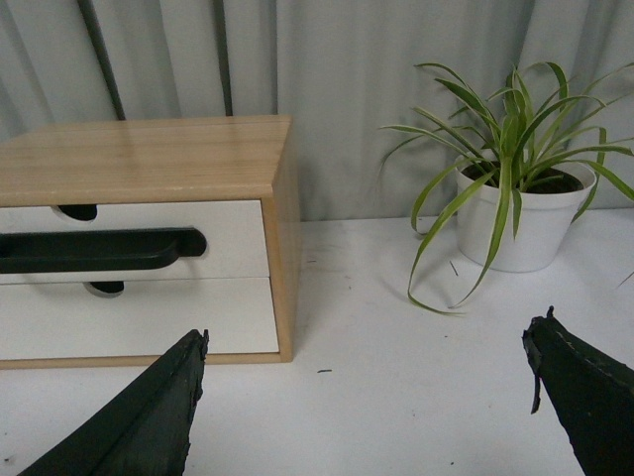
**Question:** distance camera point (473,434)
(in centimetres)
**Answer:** 36 centimetres.

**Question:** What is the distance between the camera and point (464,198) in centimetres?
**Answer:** Looks like 51 centimetres.

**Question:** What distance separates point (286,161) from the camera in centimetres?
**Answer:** Roughly 46 centimetres from the viewpoint.

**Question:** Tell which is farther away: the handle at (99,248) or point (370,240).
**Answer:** Point (370,240), by depth.

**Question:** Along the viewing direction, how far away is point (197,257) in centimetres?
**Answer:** Roughly 37 centimetres.

